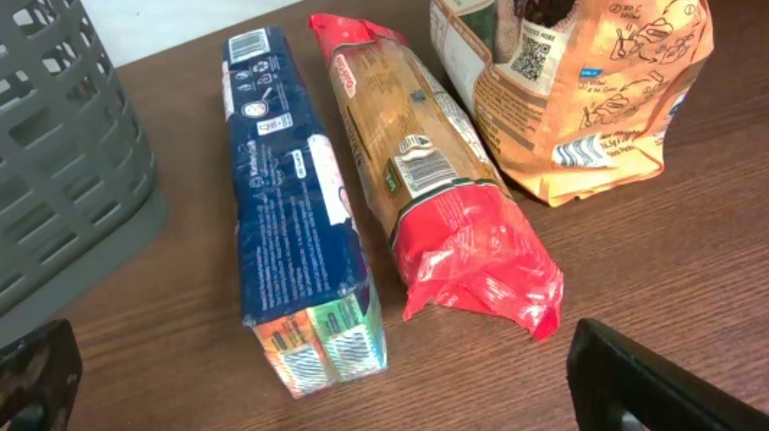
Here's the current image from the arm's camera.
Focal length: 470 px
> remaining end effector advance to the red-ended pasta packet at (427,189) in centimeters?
Around 15.0 cm
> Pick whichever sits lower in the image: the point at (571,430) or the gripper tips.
The point at (571,430)
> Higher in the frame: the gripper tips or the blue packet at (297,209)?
The blue packet at (297,209)
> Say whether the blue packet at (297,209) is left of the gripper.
Yes
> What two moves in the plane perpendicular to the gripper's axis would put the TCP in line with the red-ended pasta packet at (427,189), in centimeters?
Right by 5.1 cm; down by 3.9 cm
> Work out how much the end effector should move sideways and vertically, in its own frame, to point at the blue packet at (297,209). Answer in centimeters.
Left by 1.6 cm; down by 3.8 cm
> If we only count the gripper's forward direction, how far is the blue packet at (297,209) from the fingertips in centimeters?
Around 12.6 cm
